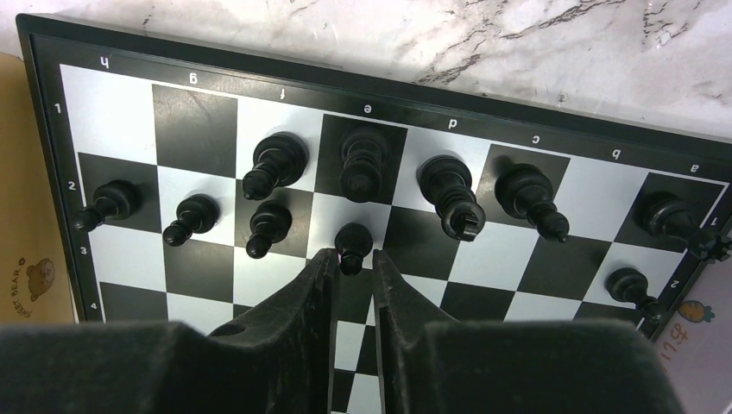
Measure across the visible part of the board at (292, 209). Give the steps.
Physical size ≈ 27.8 cm
Edge pixels: (47, 165), (693, 281)
Apparent size = sqrt((693 - 47)^2 + (281 - 165)^2) = 656 px
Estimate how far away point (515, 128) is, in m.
0.137
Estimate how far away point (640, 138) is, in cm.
13.8
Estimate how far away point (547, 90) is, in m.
0.148
